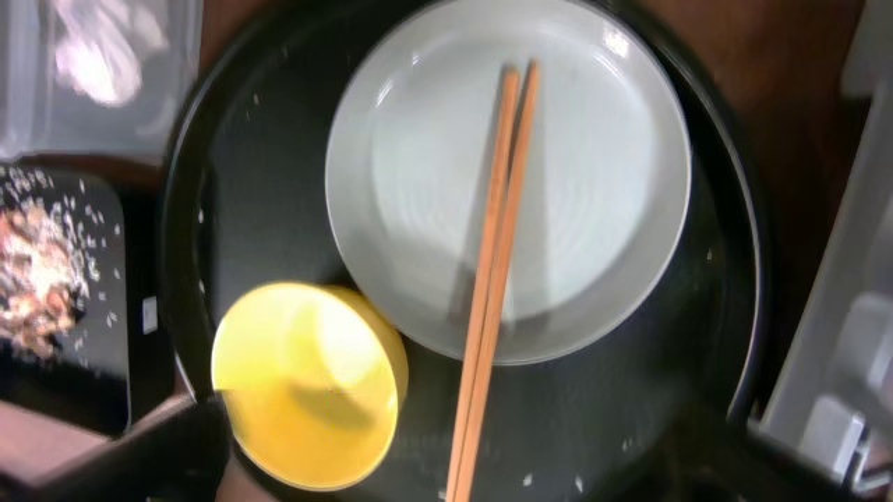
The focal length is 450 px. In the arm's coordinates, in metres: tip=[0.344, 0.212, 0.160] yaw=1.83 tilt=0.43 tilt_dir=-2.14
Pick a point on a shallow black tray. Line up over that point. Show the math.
Shallow black tray: pixel (581, 409)
Spot straight below the gripper: (531, 281)
Error right in the image ~ 0.030 m
Error up in the image ~ -0.072 m
Image right, in the arm's axes = (cos(yaw), sin(yaw)) = (cos(1.83), sin(1.83)) = (-0.256, 0.967)
Image up, in the arm's axes = (-sin(yaw), cos(yaw)) = (-0.967, -0.256)
Move = error right * image right + error up * image up = 0.030 * (-0.256, 0.967) + (-0.072) * (-0.967, -0.256) = (0.062, 0.047) m
Target = tip + move = (0.344, 0.212) + (0.062, 0.047) = (0.406, 0.259) m
Distance to move = sqrt(0.062**2 + 0.047**2) = 0.078 m
Lined up already (within 0.02 m)? 0.078 >= 0.02, so no
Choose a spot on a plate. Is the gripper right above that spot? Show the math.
Plate: pixel (410, 140)
Spot straight below the gripper: (531, 281)
Error right in the image ~ -0.070 m
Error up in the image ~ 0.079 m
Image right, in the arm's axes = (cos(yaw), sin(yaw)) = (cos(1.83), sin(1.83)) = (-0.256, 0.967)
Image up, in the arm's axes = (-sin(yaw), cos(yaw)) = (-0.967, -0.256)
Move = error right * image right + error up * image up = -0.070 * (-0.256, 0.967) + 0.079 * (-0.967, -0.256) = (-0.058, -0.088) m
Target = tip + move = (0.344, 0.212) + (-0.058, -0.088) = (0.286, 0.124) m
Distance to move = sqrt((-0.058)**2 + (-0.088)**2) = 0.105 m
Lined up (within 0.02 m)? 0.105 >= 0.02, so no
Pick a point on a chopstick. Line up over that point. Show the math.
Chopstick: pixel (461, 478)
Spot straight below the gripper: (531, 281)
Error right in the image ~ -0.030 m
Error up in the image ~ -0.104 m
Image right, in the arm's axes = (cos(yaw), sin(yaw)) = (cos(1.83), sin(1.83)) = (-0.256, 0.967)
Image up, in the arm's axes = (-sin(yaw), cos(yaw)) = (-0.967, -0.256)
Move = error right * image right + error up * image up = -0.030 * (-0.256, 0.967) + (-0.104) * (-0.967, -0.256) = (0.108, -0.002) m
Target = tip + move = (0.344, 0.212) + (0.108, -0.002) = (0.452, 0.210) m
Distance to move = sqrt(0.108**2 + (-0.002)**2) = 0.108 m
Lined up already (within 0.02 m)? 0.108 >= 0.02, so no
